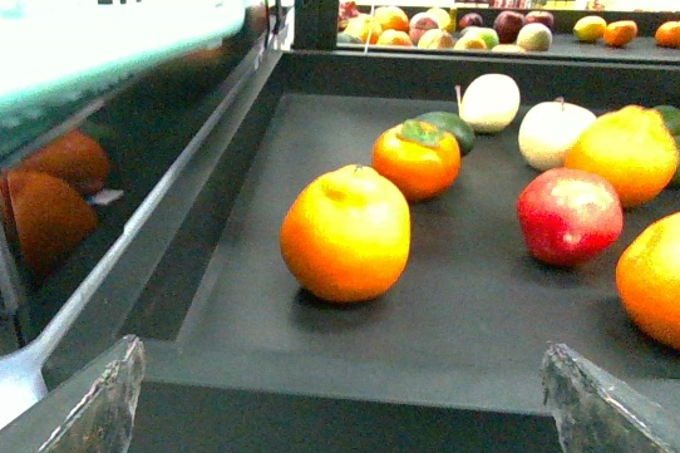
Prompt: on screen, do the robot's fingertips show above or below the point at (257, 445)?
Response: above

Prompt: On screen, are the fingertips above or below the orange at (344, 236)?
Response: below

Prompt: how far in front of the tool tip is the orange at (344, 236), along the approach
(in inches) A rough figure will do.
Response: 8 in

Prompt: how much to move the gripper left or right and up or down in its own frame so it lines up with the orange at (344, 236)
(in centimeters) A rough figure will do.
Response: 2 cm right, 8 cm down

